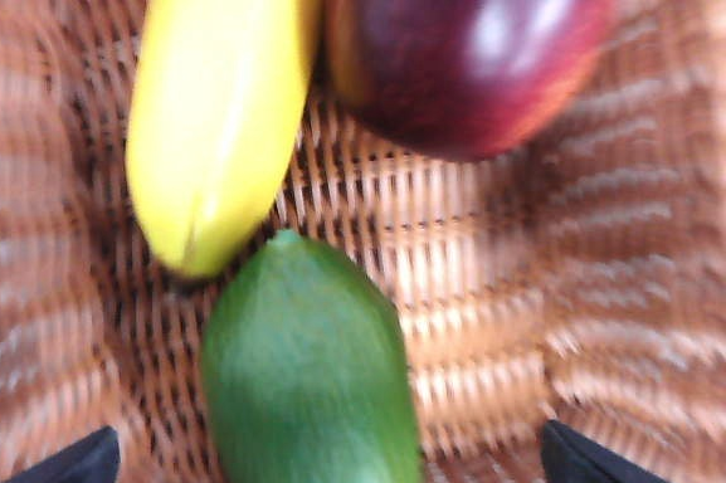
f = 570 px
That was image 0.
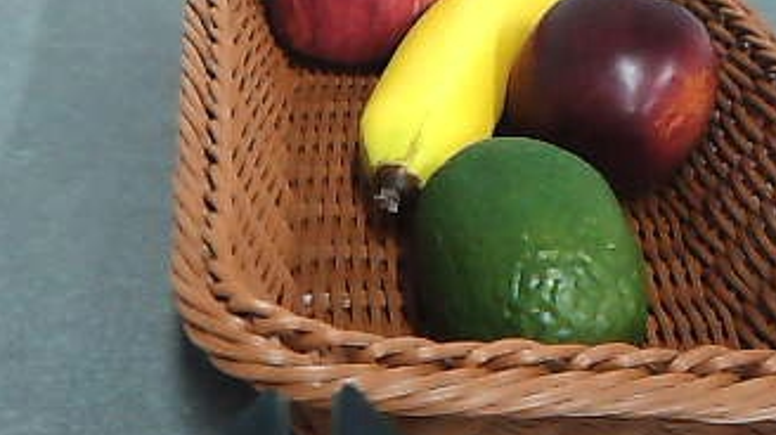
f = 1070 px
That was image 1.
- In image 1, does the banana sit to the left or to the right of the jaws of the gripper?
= right
